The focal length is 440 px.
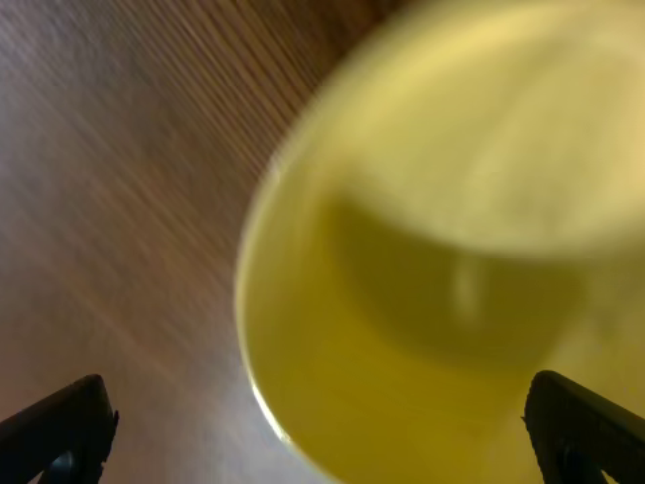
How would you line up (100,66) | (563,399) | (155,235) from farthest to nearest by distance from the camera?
1. (155,235)
2. (100,66)
3. (563,399)

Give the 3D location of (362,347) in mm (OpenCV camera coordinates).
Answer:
(11, 29, 120)

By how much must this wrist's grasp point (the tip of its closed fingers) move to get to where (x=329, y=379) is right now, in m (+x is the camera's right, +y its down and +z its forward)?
(0.002, 0.001, 0.014)

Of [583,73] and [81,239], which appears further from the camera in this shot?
[81,239]

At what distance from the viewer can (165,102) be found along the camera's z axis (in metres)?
0.10

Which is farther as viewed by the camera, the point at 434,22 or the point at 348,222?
the point at 348,222

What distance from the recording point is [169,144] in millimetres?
110

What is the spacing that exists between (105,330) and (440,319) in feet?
0.35

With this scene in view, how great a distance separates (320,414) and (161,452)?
9.9 cm

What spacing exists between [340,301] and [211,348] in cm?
4.9

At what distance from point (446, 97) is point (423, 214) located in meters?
0.03

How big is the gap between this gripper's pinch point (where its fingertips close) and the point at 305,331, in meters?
0.02

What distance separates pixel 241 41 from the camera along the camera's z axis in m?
0.10

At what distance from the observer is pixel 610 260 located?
115mm

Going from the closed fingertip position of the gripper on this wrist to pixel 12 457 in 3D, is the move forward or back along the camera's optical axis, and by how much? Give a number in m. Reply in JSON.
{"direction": "back", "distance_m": 0.029}

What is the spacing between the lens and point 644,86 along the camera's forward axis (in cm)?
9.5

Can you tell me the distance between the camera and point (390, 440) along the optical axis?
109 mm

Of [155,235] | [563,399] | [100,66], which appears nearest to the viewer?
[563,399]

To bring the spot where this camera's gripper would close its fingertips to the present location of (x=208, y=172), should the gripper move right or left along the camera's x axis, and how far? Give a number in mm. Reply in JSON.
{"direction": "left", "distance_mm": 29}

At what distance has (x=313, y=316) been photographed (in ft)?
0.37

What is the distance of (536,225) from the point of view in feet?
0.37

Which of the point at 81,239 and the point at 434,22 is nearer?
the point at 434,22

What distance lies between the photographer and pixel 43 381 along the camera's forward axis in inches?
6.07

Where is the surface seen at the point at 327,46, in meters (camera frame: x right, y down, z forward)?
(0.001, -0.043, 0.097)

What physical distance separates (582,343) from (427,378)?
4.5 centimetres

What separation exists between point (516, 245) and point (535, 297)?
0.061 ft

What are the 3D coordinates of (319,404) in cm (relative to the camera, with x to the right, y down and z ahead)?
(-0.1, 3.8, 10.3)
